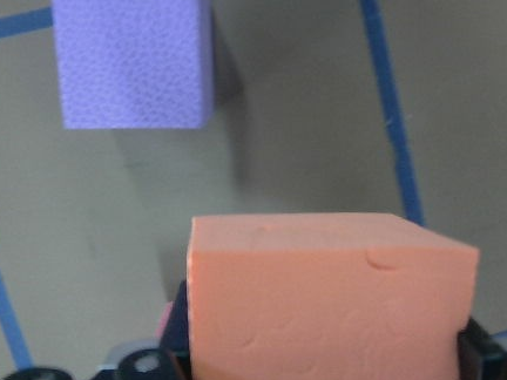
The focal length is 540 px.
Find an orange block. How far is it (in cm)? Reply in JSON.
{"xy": [328, 318], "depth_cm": 11.8}
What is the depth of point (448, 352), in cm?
12.2
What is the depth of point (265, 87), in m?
0.290
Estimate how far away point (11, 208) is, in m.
0.293
